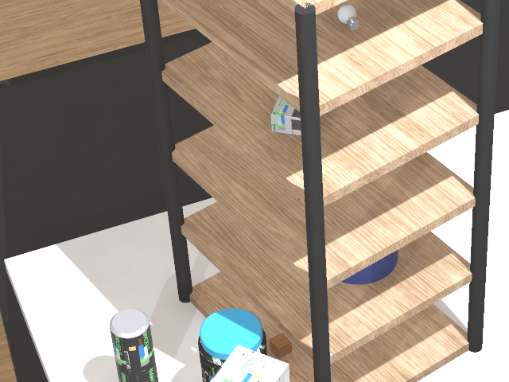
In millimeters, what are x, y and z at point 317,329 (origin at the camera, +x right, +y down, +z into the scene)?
(77, 169, 1922)

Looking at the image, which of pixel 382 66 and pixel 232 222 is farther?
pixel 232 222

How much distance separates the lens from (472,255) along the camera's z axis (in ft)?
6.742

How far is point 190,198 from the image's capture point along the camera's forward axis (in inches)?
104.36

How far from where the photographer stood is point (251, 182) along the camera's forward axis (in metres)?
2.035

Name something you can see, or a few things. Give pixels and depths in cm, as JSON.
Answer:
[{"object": "cube", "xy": [280, 345], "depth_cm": 215.3}]

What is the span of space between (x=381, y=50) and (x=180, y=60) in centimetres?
33.6

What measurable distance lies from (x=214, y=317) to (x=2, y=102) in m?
0.562

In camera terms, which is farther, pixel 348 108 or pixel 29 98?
pixel 29 98

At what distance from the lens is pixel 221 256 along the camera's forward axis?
2.129 m

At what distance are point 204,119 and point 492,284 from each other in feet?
1.874

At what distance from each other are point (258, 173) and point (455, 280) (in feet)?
0.969

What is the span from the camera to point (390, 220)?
1965 millimetres

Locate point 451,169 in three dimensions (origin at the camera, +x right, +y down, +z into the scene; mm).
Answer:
(309, -34, 2462)

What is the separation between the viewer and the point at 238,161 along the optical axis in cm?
206.7

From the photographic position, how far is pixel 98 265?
2.347m

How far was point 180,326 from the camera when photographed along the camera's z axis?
2.242m
